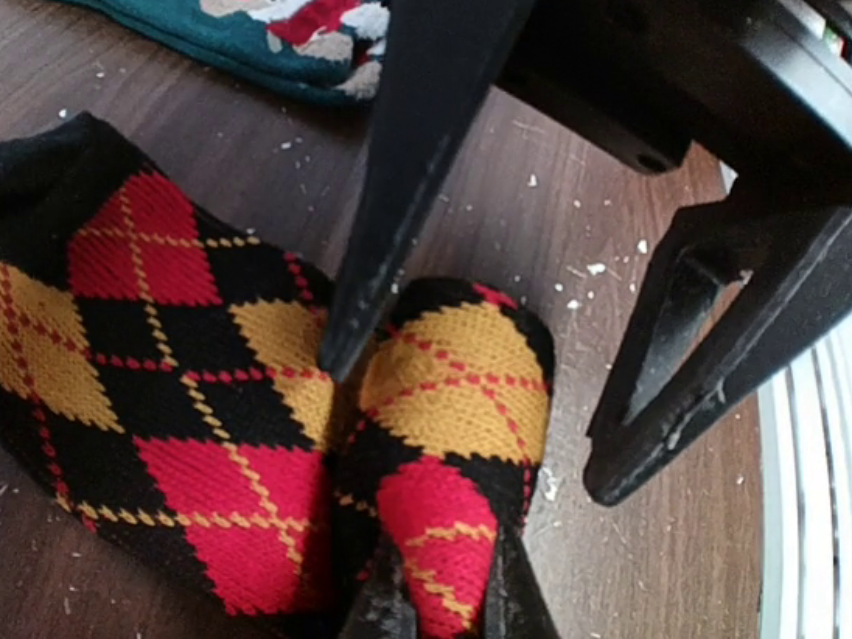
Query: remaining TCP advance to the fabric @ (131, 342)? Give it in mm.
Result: 15mm
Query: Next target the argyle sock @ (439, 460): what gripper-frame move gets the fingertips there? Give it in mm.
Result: left: 2mm; up: 24mm; forward: 0mm
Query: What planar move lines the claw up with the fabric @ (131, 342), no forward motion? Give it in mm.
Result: left: 65mm; up: 36mm
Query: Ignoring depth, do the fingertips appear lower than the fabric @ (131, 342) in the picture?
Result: yes
